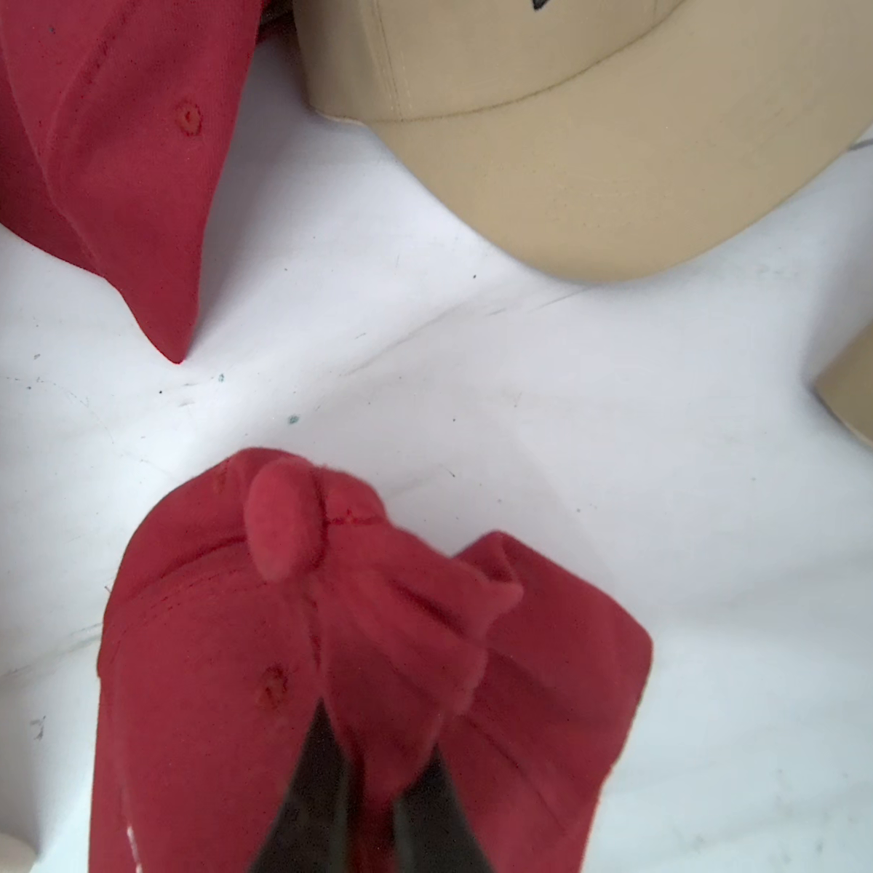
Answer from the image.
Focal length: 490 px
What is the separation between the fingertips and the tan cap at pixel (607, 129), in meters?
Approx. 0.185 m.

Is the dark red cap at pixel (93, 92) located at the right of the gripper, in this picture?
No.

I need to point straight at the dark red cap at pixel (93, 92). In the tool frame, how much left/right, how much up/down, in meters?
Left by 0.076 m; up by 0.103 m.

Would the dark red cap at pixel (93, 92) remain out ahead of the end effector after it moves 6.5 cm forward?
Yes.

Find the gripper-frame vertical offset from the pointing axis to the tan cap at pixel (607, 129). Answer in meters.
Up by 0.096 m.

